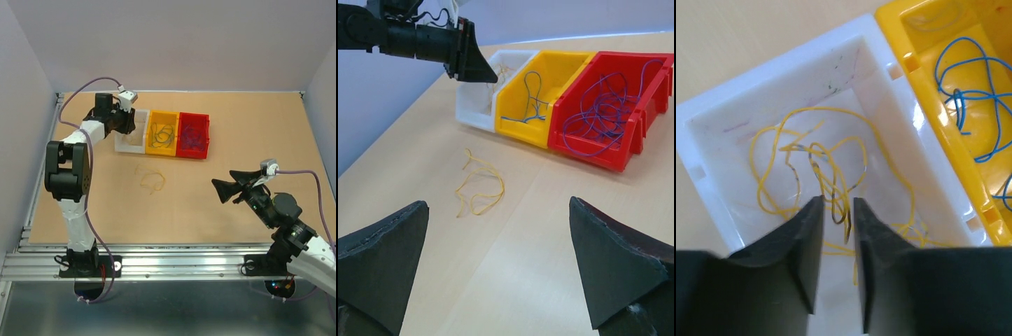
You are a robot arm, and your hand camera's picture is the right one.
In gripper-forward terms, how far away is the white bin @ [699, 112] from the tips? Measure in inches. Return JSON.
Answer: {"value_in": 1.0}
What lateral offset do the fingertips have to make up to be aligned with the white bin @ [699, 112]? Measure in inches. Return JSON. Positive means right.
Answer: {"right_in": -2.7}
